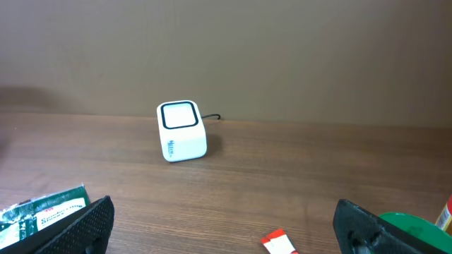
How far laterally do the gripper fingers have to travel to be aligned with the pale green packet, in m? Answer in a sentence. The left/right gap between the gripper fingers and the pale green packet measures 0.275 meters left.
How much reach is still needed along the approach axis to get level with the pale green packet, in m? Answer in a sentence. Depth-wise, along the approach, the pale green packet lies in front of the fingers by 0.166 meters.
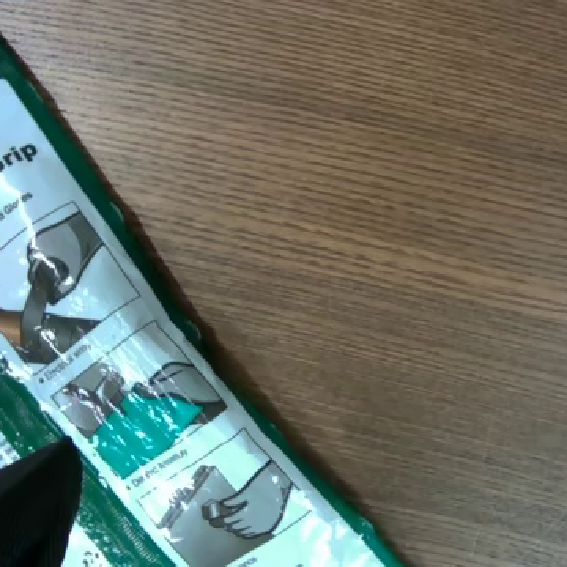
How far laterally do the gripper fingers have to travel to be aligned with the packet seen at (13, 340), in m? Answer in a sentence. The left/right gap between the gripper fingers and the packet seen at (13, 340) measures 0.106 meters left.
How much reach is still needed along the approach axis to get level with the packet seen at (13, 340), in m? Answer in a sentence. Depth-wise, along the approach, the packet seen at (13, 340) lies in front of the fingers by 0.076 meters.
